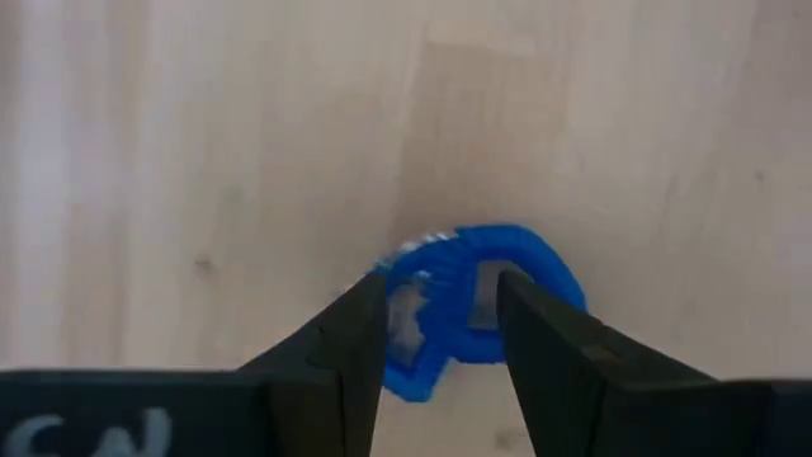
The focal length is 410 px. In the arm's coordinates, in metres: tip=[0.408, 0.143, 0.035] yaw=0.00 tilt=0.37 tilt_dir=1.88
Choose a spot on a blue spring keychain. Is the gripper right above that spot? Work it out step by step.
Blue spring keychain: at (468, 293)
Spot straight below the gripper: (446, 288)
Gap right in the picture ≈ 0.007 m
Gap up in the picture ≈ -0.002 m
Picture right, in the arm's axes = (cos(yaw), sin(yaw)) = (cos(0.00), sin(0.00)) = (1.000, 0.000)
Picture up, in the arm's axes = (-sin(yaw), cos(yaw)) = (0.000, 1.000)
Move = gap right × picture right + gap up × picture up = 0.007 × (1.000, 0.000) + (-0.002) × (0.000, 1.000) = (0.007, -0.002) m
Target = tip + move = (0.408, 0.143) + (0.007, -0.002) = (0.415, 0.141) m
Length of the move = √(0.007² + (-0.002)²) = 0.007 m
Lined up (within 0.02 m)? 0.007 < 0.02, so yes
